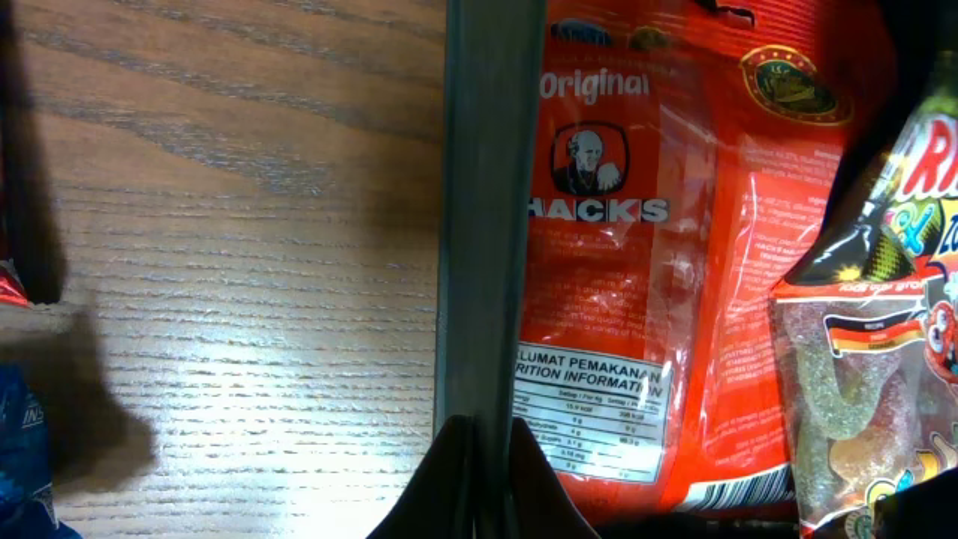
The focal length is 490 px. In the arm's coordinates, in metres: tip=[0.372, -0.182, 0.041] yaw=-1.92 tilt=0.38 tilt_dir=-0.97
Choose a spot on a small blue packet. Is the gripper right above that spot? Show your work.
Small blue packet: pixel (27, 431)
Going straight down, the gripper lands at: (450, 383)
Offset right in the picture ≈ -0.099 m
Offset up in the picture ≈ -0.007 m
Picture right, in the arm's axes = (cos(yaw), sin(yaw)) = (cos(-1.92), sin(-1.92)) = (-0.342, -0.940)
Picture up, in the arm's axes = (-sin(yaw), cos(yaw)) = (0.940, -0.342)
Move = offset right * picture right + offset up * picture up = -0.099 * (-0.342, -0.940) + (-0.007) * (0.940, -0.342) = (0.027, 0.095) m
New position = tip + move = (0.372, -0.182) + (0.027, 0.095) = (0.399, -0.087) m
Distance to move = sqrt(0.027^2 + 0.095^2) = 0.099 m
Lined up (within 0.02 m)? 0.099 >= 0.02, so no
